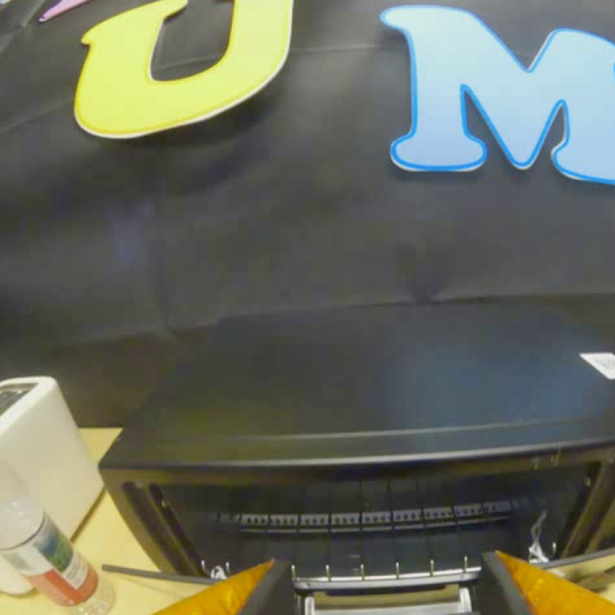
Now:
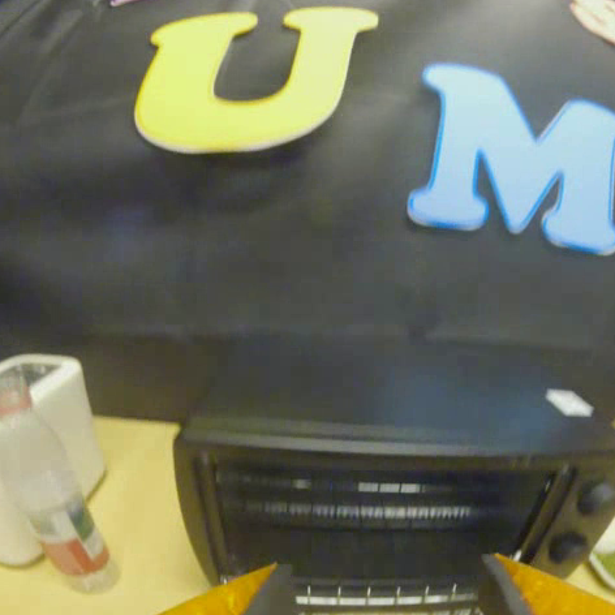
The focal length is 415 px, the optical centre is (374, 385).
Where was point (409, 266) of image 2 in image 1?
[404, 221]
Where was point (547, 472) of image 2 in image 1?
[587, 465]
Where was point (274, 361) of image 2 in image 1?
[244, 350]
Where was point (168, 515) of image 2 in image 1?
hidden
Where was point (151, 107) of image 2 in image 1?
[90, 102]
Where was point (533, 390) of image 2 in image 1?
[567, 349]
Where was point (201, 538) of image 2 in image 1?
[172, 572]
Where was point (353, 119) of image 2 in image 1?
[311, 75]
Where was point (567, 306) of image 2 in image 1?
[595, 250]
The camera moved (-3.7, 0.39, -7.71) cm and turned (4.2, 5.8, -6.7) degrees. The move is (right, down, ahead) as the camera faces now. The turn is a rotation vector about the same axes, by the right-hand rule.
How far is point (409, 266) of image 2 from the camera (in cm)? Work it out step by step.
Same point in image 1: (404, 221)
Lens distortion: too large to triangulate
Estimated depth ≈ 55.7 cm
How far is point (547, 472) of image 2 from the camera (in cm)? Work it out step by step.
Same point in image 1: (587, 465)
Lens distortion: too large to triangulate
Estimated depth ≈ 28.2 cm
